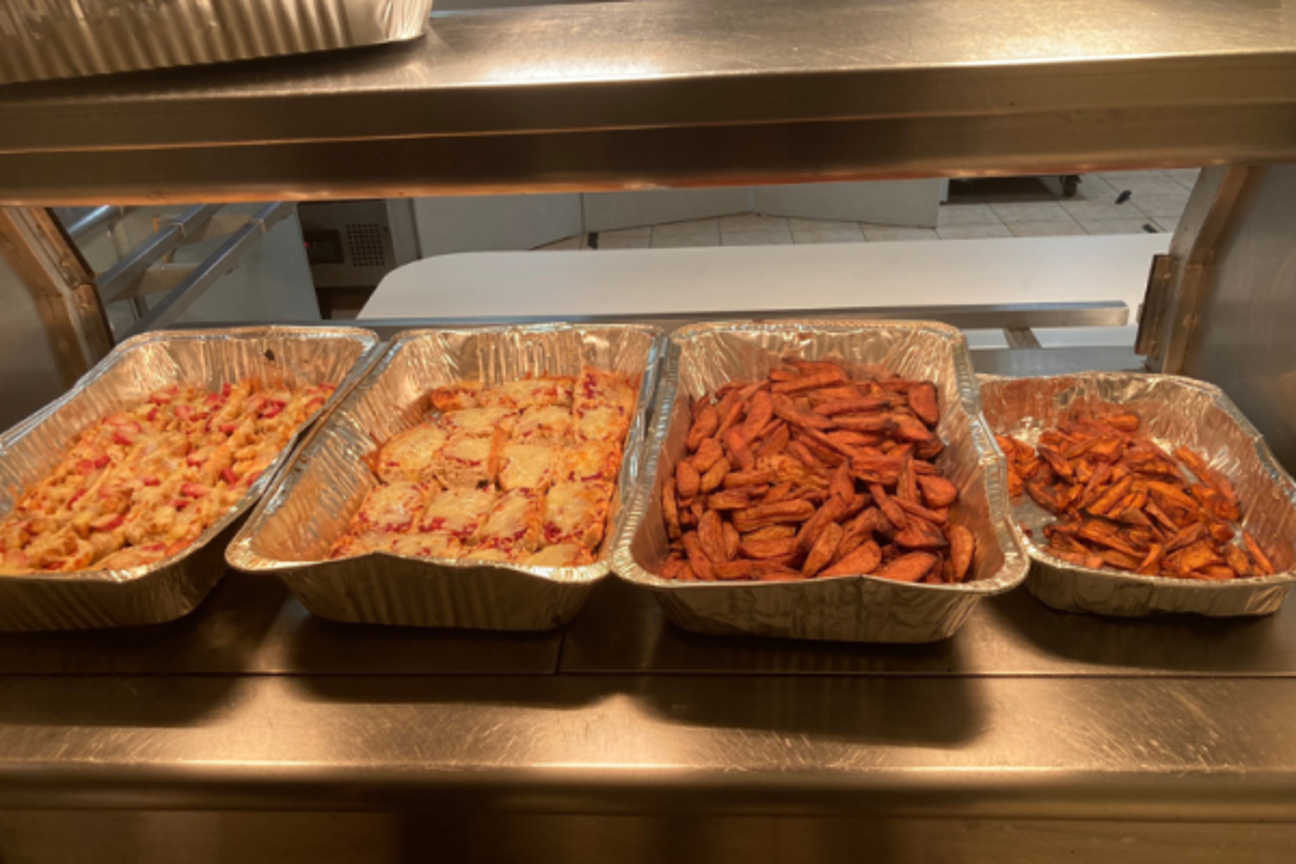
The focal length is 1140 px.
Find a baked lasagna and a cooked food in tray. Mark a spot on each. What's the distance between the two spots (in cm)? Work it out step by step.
Baked lasagna: at (502, 474), depth ≈ 112.9 cm
Cooked food in tray: at (815, 482), depth ≈ 103.5 cm
Offset across the image ≈ 29.6 cm
Depth offset = 112.9 - 103.5 = 9.4 cm
Distance = √(offset across the image² + depth offset²) = √(29.6² + 9.4²) = 31.1 cm
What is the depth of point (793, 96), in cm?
85.8
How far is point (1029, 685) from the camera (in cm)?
91.6
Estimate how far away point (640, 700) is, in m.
0.926
